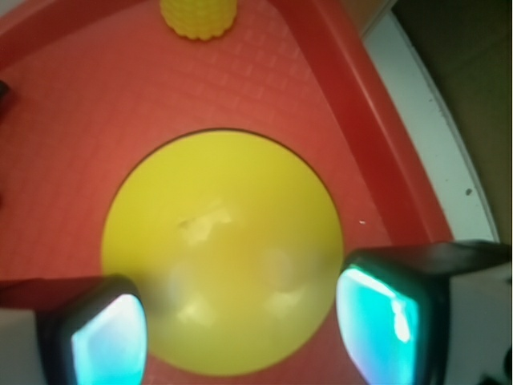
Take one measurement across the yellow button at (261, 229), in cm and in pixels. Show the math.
Real size ≈ 6.1 cm
Opposite edges: (143, 300), (326, 191)
Size in pixels = sqrt((326 - 143)^2 + (300 - 191)^2) = 213 px
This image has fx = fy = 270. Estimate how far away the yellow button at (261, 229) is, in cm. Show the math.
Distance from the camera = focal length * real size / size in pixels = 270 * 6.1 / 213 = 7.7 cm
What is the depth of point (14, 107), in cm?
10.7
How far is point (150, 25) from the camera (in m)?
0.11
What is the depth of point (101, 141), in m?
0.11
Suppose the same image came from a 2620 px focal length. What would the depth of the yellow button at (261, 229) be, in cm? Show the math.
Distance from the camera = focal length * real size / size in pixels = 2620 * 6.1 / 213 = 75.0 cm
